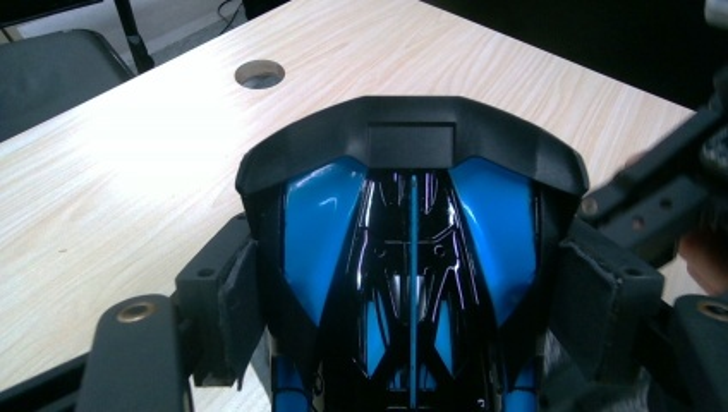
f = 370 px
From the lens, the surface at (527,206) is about 0.074 metres away.
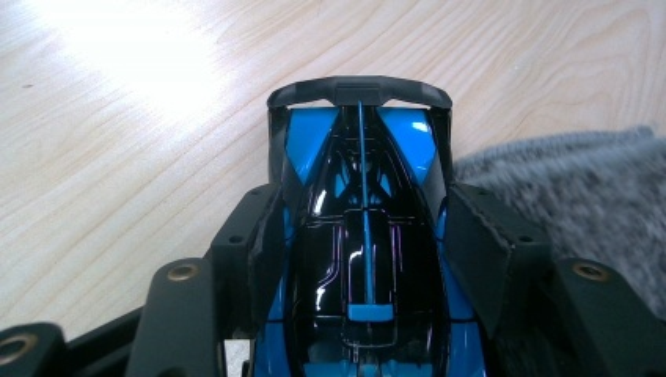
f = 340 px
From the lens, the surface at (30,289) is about 0.121 metres away.
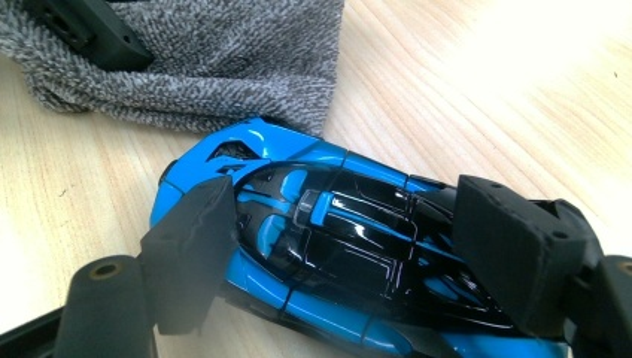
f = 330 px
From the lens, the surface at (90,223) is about 0.127 metres away.
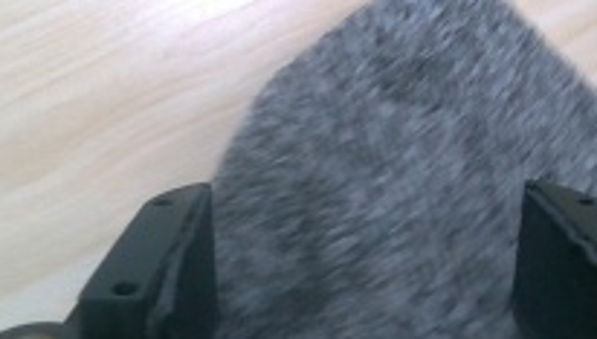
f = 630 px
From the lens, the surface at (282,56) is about 0.182 metres away.
